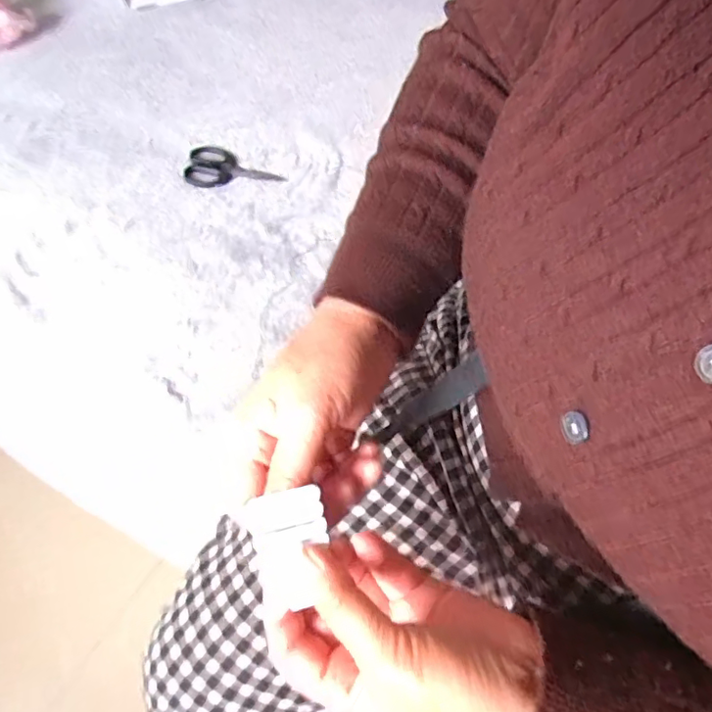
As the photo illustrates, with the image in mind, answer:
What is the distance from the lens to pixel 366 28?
78.0cm

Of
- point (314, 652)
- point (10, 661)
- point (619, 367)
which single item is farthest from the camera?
point (10, 661)

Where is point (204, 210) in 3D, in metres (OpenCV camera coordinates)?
(-0.172, -0.166, 0.628)

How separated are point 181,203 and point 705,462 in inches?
23.05

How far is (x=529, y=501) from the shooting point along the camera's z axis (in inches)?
11.89

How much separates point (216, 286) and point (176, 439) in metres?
0.169

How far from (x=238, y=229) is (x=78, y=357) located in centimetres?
21.6

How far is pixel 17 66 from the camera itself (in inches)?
28.25

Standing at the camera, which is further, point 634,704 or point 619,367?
point 634,704

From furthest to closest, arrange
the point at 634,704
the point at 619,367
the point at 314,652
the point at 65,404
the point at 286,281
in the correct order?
the point at 286,281 → the point at 65,404 → the point at 314,652 → the point at 634,704 → the point at 619,367

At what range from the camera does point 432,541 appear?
1.176 ft

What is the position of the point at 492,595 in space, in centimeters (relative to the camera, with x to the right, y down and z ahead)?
(8.2, 14.4, 34.0)

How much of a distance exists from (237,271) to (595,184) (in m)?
0.447

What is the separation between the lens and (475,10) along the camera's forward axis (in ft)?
1.007

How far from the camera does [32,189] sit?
621 mm

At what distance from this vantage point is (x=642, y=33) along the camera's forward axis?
170 millimetres

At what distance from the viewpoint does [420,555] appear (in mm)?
356

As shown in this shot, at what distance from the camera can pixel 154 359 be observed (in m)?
0.523

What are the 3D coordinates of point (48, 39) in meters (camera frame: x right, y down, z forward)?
(-0.422, -0.433, 0.750)

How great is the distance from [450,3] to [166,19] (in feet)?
1.981

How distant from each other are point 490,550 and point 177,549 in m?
0.285

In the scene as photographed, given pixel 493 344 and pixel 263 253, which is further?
pixel 263 253

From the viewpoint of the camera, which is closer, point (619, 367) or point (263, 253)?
point (619, 367)
